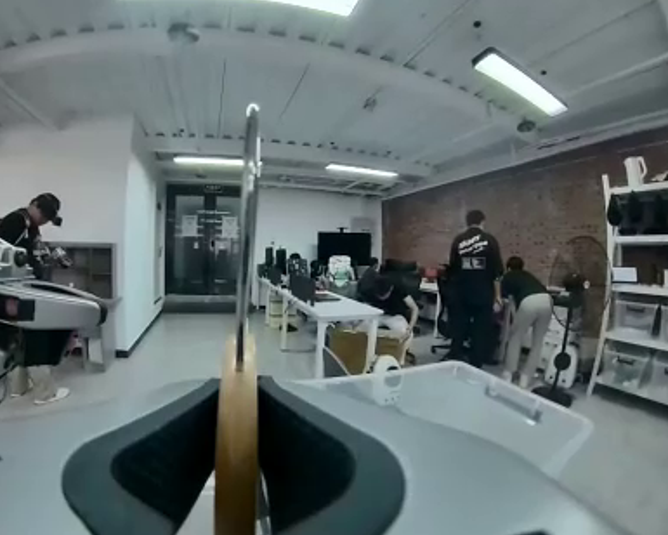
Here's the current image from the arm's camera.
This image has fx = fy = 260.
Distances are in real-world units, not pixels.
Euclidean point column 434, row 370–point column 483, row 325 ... 2.32 m
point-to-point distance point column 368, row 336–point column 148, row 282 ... 3.15 m
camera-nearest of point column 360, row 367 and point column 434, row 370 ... point column 434, row 370
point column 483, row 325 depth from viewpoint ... 2.71 m
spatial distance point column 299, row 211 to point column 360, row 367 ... 3.48 m
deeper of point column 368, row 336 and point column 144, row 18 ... point column 368, row 336
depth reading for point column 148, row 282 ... 3.23 m
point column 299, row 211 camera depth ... 5.17 m
